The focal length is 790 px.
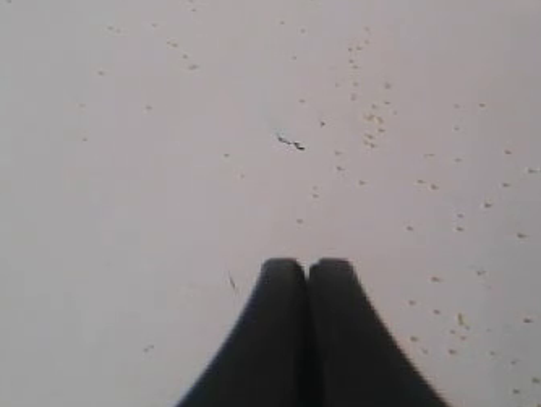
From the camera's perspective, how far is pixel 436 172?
1.012 feet

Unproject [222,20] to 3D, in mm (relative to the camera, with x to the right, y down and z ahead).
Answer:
(-24, -92, 393)

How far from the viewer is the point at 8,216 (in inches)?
12.77

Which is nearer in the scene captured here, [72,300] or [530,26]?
[72,300]

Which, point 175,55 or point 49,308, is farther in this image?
point 175,55

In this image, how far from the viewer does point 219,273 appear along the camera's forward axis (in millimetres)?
292

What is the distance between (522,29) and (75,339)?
232mm

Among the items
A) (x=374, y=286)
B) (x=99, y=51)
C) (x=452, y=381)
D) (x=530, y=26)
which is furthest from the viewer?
(x=99, y=51)

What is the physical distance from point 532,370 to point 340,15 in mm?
198

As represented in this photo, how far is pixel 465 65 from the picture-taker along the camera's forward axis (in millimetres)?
346

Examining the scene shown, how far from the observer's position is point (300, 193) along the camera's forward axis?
311 millimetres

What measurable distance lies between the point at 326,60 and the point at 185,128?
0.239ft

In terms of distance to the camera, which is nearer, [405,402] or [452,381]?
[405,402]

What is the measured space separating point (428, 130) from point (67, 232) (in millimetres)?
149

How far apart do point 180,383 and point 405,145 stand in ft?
0.418

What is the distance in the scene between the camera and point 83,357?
278mm

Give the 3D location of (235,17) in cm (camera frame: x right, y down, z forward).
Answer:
(-1.8, -9.3, 39.4)

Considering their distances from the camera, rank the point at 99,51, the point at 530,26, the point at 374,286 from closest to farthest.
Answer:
the point at 374,286, the point at 530,26, the point at 99,51

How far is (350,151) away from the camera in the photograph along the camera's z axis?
322 mm

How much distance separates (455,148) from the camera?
31.5 centimetres

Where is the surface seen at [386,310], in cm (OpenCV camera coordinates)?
(3.9, 3.5, 27.3)

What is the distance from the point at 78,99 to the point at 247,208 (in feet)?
0.362

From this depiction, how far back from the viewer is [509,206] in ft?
0.963
